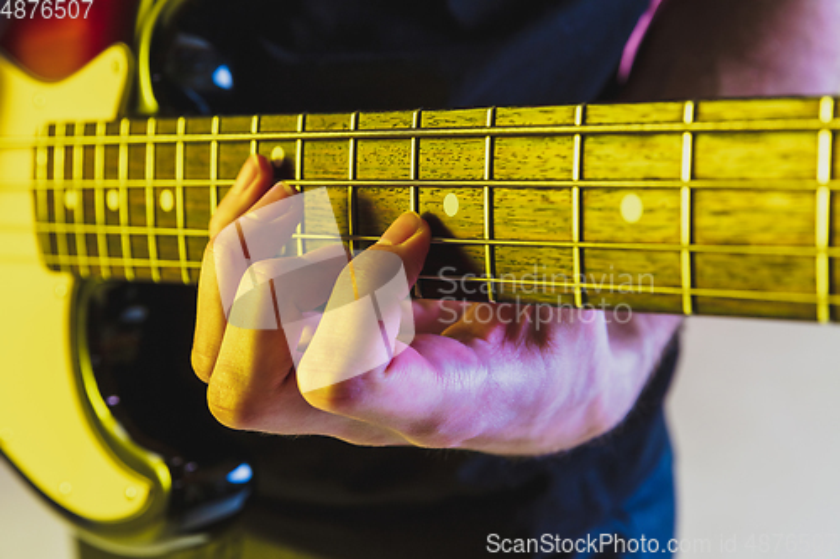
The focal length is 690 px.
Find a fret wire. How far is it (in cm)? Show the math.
Position in the image: (824, 210)
Edges: (822, 323), (825, 98)
Size in the image = sqrt((825 - 822)^2 + (323 - 98)^2) = 225 px
Physical size: about 4.8 cm
Distance from the camera = focal length * physical size / size in the image = 690 * 4.8 / 225 = 14.7 cm
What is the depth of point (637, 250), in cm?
16.7
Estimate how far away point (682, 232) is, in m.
0.161
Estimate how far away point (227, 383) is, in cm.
19.3
